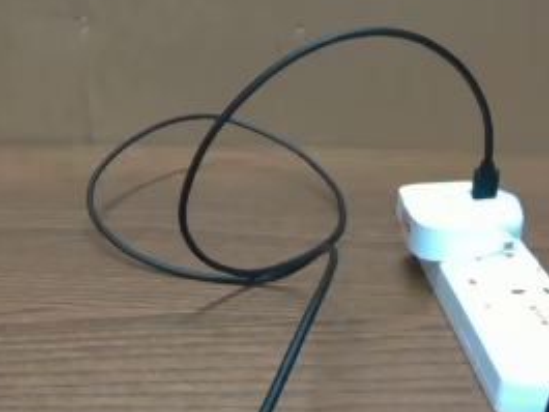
proximity winner the point at (328, 160) vs the point at (543, 292) - the point at (543, 292)
proximity winner the point at (85, 268) vs the point at (100, 386) - the point at (100, 386)
proximity winner the point at (535, 145) vs the point at (303, 288) - the point at (303, 288)
range to the point at (141, 379) - 14.2 inches
the point at (535, 145)–the point at (328, 160) distance - 7.6 inches
